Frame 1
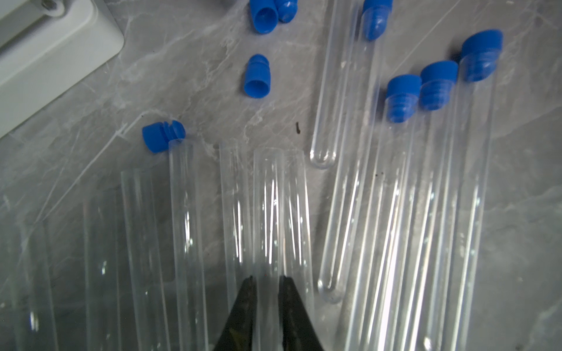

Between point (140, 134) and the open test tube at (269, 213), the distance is 0.097 m.
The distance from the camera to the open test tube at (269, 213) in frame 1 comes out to 0.115 m.
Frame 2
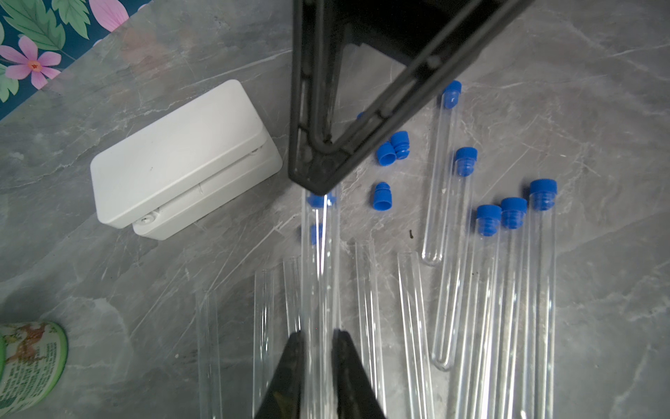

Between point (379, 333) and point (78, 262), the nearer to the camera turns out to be point (379, 333).
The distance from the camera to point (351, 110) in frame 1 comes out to 0.117 m.
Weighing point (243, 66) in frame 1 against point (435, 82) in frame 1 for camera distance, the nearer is point (435, 82) in frame 1.
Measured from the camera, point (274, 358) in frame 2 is 0.179 m away.
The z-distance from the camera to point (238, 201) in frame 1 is 0.117 m.
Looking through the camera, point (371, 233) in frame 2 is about 0.198 m away.
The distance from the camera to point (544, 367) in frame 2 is 0.155 m.
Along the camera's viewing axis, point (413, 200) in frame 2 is 0.202 m out.
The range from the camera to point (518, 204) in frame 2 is 0.176 m.
